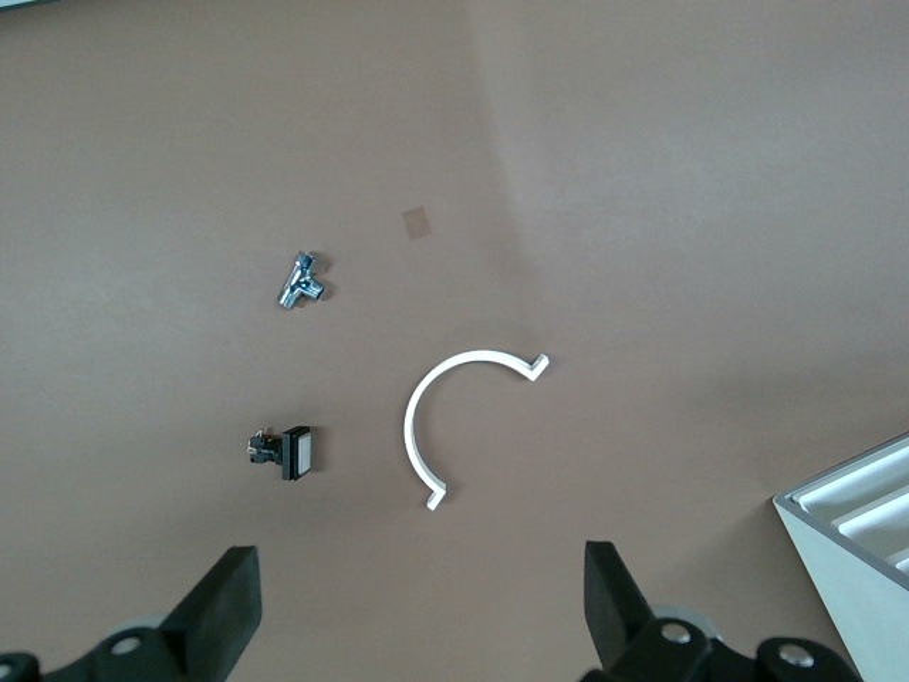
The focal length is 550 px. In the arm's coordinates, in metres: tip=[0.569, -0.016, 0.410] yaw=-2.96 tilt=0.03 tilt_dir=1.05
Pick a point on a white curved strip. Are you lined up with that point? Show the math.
White curved strip: pixel (529, 370)
Spot straight below the gripper: (457, 363)
Error right in the picture ≈ 0.072 m
Error up in the picture ≈ -0.007 m
Picture right, in the arm's axes = (cos(yaw), sin(yaw)) = (cos(-2.96), sin(-2.96)) = (-0.984, -0.181)
Picture up, in the arm's axes = (-sin(yaw), cos(yaw)) = (0.181, -0.984)
Move = error right · picture right + error up · picture up = 0.072 · (-0.984, -0.181) + (-0.007) · (0.181, -0.984) = (-0.072, -0.006) m
New position = tip + move = (0.569, -0.016) + (-0.072, -0.006) = (0.497, -0.022) m
Distance to move = √((-0.072)² + (-0.006)²) = 0.072 m
Lined up (within 0.02 m)? 0.072 ≥ 0.02, so no
